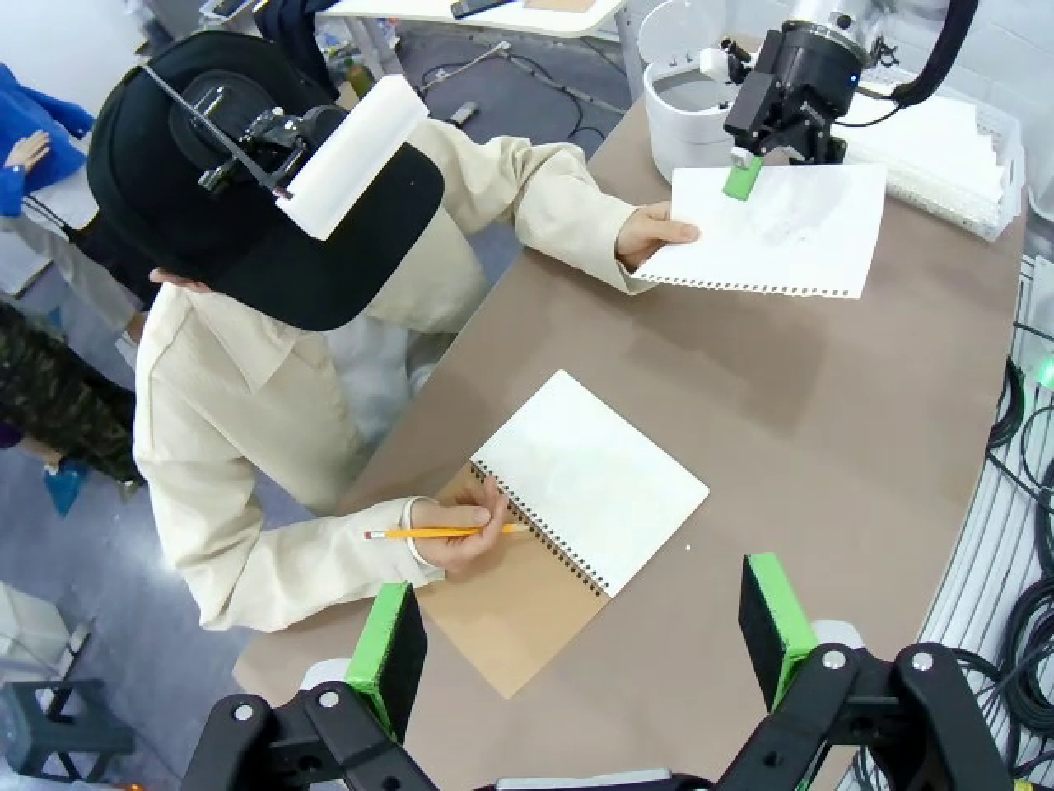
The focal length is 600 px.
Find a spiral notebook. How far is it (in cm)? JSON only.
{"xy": [598, 493], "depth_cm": 58.4}
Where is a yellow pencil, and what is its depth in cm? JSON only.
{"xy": [511, 528], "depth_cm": 58.2}
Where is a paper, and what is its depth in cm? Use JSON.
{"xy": [802, 238], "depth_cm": 44.7}
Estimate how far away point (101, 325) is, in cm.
230.6
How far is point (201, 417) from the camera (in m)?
0.535
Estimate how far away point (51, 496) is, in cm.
184.1
